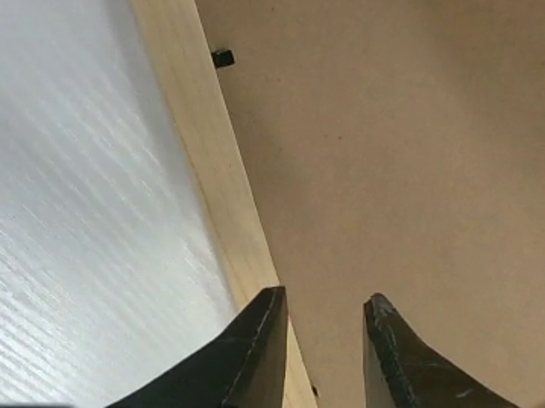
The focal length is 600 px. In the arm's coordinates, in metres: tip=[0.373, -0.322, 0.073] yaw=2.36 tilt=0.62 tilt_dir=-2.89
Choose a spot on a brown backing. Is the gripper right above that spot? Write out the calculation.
Brown backing: at (494, 147)
Where the gripper would land: (273, 247)
Offset right in the picture ≈ 0.080 m
Offset up in the picture ≈ 0.026 m
Picture right, in the arm's axes = (cos(yaw), sin(yaw)) = (cos(2.36), sin(2.36)) = (-0.710, 0.704)
Picture up, in the arm's axes = (-sin(yaw), cos(yaw)) = (-0.704, -0.710)
Move = offset right * picture right + offset up * picture up = 0.080 * (-0.710, 0.704) + 0.026 * (-0.704, -0.710) = (-0.075, 0.038) m
New position = tip + move = (0.373, -0.322) + (-0.075, 0.038) = (0.298, -0.284) m
Length of the move = sqrt((-0.075)^2 + 0.038^2) = 0.084 m
Lined up (within 0.02 m)? 0.084 >= 0.02, so no
